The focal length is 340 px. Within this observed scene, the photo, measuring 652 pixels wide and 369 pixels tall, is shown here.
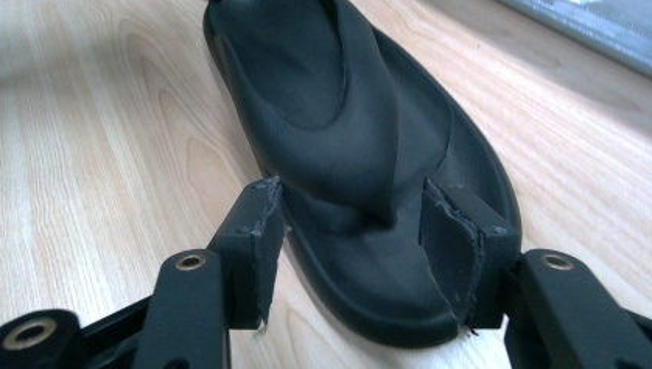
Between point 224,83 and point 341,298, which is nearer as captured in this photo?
point 341,298

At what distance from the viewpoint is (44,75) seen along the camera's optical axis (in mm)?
273

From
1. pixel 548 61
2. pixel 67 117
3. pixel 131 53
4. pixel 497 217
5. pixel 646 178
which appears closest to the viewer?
pixel 497 217

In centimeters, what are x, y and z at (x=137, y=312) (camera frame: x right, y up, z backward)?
(-3.7, -2.5, -6.6)

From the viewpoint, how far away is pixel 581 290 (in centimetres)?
6.0

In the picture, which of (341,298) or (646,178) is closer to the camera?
(341,298)

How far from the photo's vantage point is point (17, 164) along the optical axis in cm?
22.4

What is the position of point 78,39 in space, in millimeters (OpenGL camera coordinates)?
(-218, 127, -294)

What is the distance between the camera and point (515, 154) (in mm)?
186

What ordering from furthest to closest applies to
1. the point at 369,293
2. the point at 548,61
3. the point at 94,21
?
the point at 94,21 > the point at 548,61 > the point at 369,293

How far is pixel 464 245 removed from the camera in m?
0.078

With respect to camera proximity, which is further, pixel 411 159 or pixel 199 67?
pixel 199 67

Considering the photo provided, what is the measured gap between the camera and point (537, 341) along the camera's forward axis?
64 millimetres

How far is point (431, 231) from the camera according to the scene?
0.095m

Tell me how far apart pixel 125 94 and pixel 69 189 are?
8.2 centimetres

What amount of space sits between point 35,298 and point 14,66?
224mm

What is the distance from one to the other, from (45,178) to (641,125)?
0.357 metres

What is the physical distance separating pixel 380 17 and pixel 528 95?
0.124 meters

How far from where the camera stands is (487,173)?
6.87 inches

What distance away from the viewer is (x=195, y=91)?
0.242 metres

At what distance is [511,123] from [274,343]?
0.574ft

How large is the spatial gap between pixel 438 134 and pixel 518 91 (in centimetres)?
6.6

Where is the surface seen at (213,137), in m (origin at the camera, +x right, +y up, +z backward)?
(-0.072, 0.030, -0.217)
